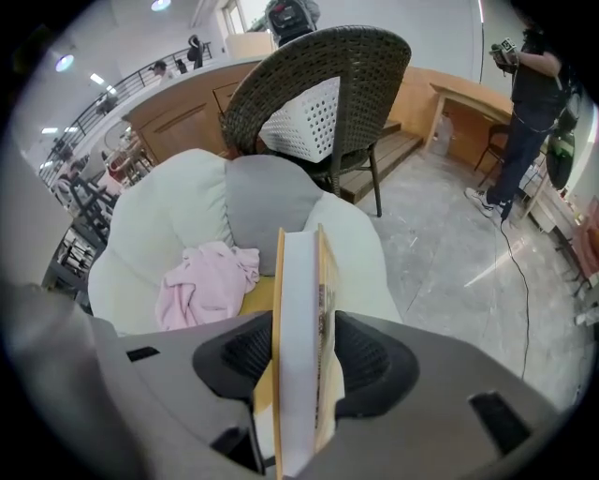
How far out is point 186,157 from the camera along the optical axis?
0.298 metres

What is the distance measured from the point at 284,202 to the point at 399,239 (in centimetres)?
64.0

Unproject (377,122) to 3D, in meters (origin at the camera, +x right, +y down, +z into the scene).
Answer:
(0.197, -0.317, 0.281)

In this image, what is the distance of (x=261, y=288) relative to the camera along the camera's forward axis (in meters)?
0.343

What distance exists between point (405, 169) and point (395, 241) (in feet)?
2.899

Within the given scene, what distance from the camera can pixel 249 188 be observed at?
1.040ft

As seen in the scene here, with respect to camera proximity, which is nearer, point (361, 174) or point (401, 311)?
point (401, 311)

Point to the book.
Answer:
[298, 310]

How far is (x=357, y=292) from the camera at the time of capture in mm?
240

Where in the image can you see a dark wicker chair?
[318, 58]

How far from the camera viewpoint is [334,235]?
11.56 inches

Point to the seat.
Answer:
(151,235)

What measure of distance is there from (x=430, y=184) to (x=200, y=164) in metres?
1.463

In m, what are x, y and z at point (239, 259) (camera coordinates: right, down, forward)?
(-0.155, 0.041, 0.321)

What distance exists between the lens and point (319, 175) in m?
0.374

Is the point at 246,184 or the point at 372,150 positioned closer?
the point at 246,184

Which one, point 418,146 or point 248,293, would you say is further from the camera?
point 418,146

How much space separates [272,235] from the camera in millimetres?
336

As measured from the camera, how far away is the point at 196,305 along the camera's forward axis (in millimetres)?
240

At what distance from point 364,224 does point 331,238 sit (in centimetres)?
8.2
